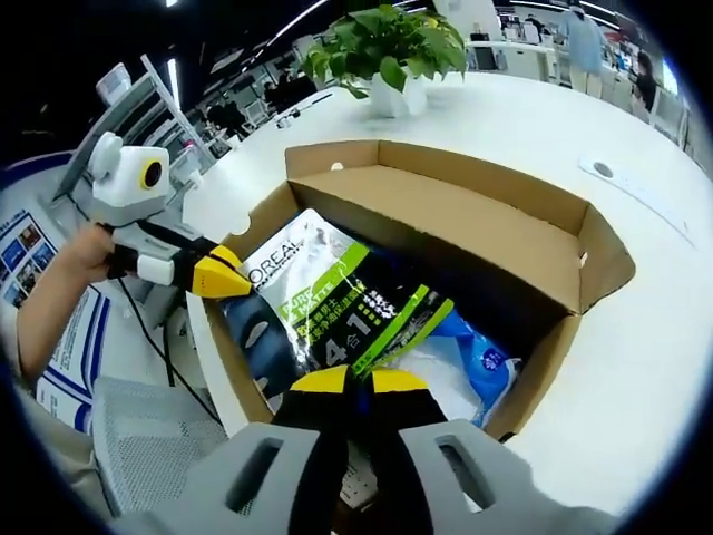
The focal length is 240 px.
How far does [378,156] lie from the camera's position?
1.082ft

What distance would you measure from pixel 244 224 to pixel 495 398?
0.484 m

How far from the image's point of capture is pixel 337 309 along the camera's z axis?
14.5cm

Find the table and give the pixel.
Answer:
(657, 334)

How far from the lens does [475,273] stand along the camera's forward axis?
0.122 meters

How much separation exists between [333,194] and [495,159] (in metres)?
0.256

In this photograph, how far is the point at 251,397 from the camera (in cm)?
12.5

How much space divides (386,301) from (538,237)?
0.129 m

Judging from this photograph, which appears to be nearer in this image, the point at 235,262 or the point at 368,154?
the point at 235,262

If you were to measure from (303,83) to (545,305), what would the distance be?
3085 millimetres

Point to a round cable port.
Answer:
(603, 169)

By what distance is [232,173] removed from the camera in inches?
30.46

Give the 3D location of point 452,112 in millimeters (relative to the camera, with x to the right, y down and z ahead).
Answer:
(213, -341, 418)

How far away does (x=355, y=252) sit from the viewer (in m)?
0.164

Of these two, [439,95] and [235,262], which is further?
[439,95]

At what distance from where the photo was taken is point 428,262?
0.153 meters

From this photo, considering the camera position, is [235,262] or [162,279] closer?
[162,279]

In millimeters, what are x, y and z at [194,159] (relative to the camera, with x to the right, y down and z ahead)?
(-1436, -910, 1551)

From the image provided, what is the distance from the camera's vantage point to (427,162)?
271 mm

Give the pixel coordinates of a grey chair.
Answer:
(145, 446)

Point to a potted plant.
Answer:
(390, 50)

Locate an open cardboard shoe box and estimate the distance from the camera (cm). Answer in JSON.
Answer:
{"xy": [557, 251], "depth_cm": 12.4}
